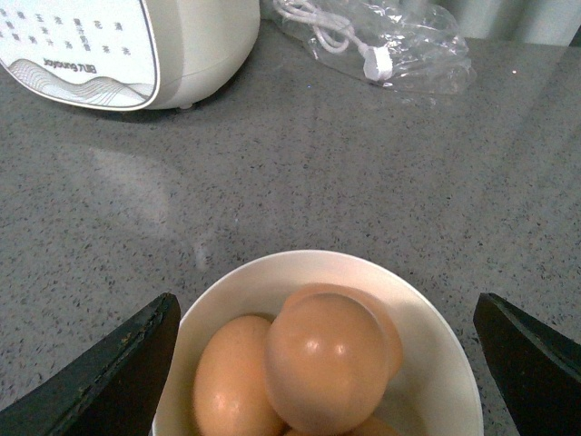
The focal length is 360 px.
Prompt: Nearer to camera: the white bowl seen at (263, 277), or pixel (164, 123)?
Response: the white bowl seen at (263, 277)

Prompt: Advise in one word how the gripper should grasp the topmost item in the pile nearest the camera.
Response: Gently

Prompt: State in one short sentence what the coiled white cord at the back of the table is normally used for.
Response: It is normally used to connect a device for power or data.

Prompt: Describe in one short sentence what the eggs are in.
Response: The eggs are in a round white bowl.

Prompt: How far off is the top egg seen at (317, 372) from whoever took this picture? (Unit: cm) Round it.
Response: 10 centimetres

